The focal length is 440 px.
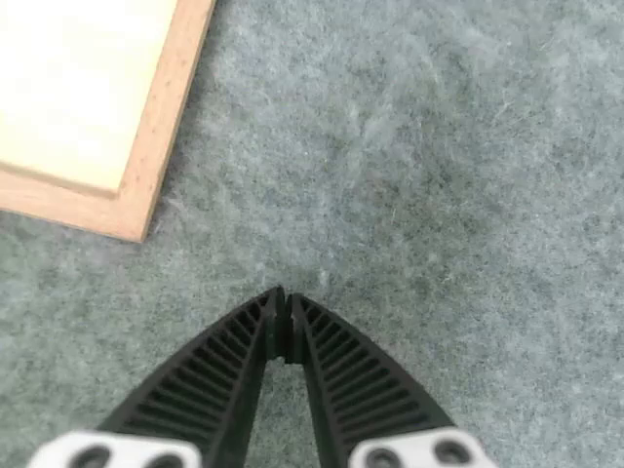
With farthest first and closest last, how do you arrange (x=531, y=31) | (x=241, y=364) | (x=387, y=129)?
1. (x=531, y=31)
2. (x=387, y=129)
3. (x=241, y=364)

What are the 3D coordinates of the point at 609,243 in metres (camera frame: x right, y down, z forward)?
(0.118, 0.006, 0.173)

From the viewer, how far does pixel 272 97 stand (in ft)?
0.478

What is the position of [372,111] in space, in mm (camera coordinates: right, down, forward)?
(23, -40, 153)

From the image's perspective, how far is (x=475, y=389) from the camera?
153 millimetres

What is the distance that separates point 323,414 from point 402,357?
0.065 m

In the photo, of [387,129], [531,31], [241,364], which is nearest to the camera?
[241,364]

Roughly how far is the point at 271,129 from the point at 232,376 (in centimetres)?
8.0

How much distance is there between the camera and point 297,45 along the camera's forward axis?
0.150 meters

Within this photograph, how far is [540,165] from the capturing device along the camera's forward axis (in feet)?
0.554

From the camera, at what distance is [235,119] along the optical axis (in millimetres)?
142

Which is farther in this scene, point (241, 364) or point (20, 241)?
point (20, 241)

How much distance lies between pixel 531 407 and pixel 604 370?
1.38 inches

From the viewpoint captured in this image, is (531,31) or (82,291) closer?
(82,291)

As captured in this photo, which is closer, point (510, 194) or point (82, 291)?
point (82, 291)

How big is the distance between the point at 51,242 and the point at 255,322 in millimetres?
64

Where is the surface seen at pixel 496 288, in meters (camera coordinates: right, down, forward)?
(0.067, 0.021, 0.158)

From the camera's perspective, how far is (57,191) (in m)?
0.125

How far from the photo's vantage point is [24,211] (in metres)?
0.123

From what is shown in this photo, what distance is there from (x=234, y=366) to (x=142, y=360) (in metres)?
0.039

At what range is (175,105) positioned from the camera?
0.136 m

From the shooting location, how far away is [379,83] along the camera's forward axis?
15.5 centimetres

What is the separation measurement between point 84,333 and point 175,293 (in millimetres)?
27
